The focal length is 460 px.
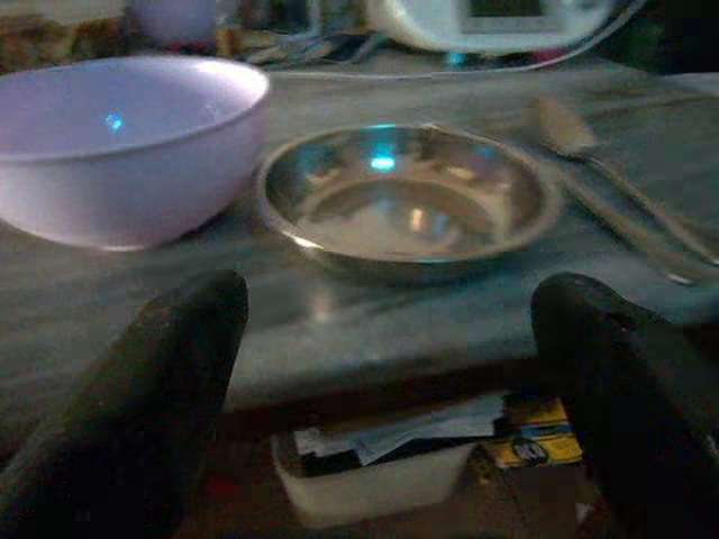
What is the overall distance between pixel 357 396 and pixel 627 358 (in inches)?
4.80

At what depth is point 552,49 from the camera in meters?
0.52

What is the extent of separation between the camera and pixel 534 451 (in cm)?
80.1

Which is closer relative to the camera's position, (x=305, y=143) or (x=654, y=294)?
(x=654, y=294)

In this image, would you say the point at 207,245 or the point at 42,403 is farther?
the point at 207,245

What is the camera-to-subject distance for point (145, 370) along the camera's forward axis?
0.203 feet

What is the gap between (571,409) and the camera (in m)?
0.09

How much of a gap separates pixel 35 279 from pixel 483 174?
22.9cm

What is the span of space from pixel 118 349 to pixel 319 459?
2.053 feet

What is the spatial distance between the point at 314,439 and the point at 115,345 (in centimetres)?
61.6

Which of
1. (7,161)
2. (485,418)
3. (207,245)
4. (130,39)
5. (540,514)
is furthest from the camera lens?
(540,514)

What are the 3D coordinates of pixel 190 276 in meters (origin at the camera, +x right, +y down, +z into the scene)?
(-0.080, 0.003, 0.209)

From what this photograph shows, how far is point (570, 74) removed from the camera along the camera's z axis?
1.584 ft

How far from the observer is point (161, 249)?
0.22 metres

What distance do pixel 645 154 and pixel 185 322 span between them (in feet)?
1.12

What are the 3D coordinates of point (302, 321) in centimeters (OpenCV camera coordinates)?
(-2.5, 2.1, 18.6)

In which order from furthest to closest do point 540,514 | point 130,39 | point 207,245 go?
point 540,514 → point 130,39 → point 207,245

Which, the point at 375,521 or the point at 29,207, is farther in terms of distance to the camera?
the point at 375,521

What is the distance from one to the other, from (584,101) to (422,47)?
236 millimetres

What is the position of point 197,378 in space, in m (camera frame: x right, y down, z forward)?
(-0.027, 0.018, 0.074)

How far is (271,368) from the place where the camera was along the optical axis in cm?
16.8

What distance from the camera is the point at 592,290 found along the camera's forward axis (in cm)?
8.6

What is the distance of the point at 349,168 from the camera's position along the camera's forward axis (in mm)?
262
